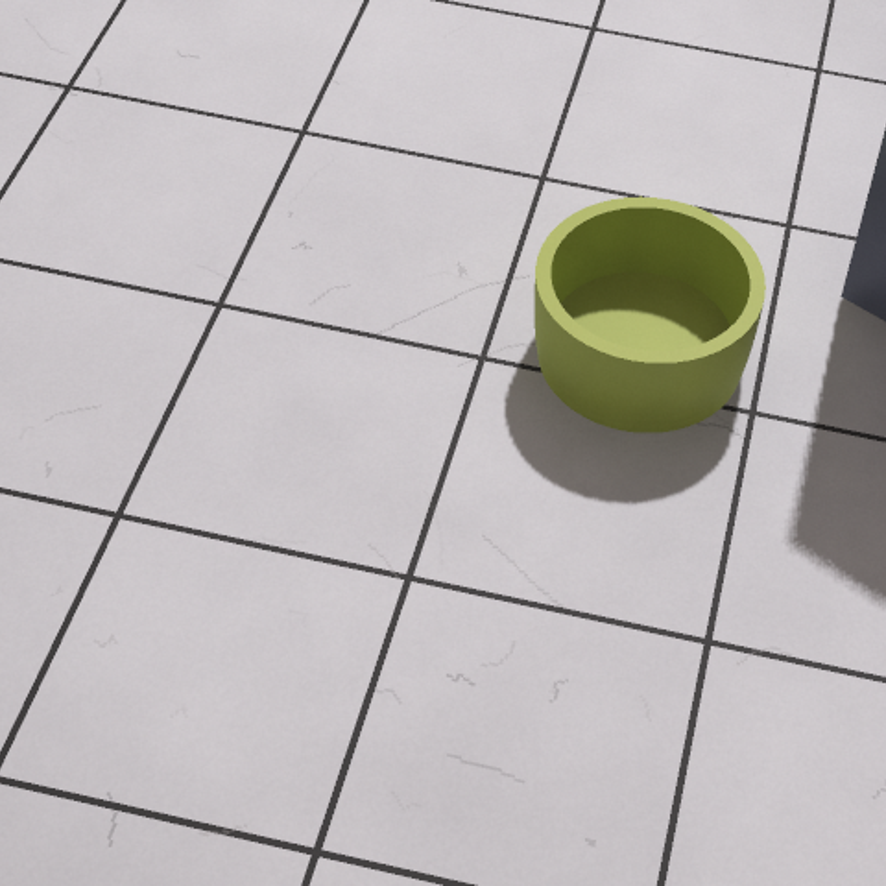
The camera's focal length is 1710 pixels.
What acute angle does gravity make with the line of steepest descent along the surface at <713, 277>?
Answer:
~4°
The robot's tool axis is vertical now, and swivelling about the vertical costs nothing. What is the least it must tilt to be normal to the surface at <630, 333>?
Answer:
~0°
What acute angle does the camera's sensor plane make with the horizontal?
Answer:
~39°
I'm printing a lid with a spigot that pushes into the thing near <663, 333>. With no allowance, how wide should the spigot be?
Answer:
~0.035 m
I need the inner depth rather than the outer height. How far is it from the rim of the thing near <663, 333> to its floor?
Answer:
~0.016 m
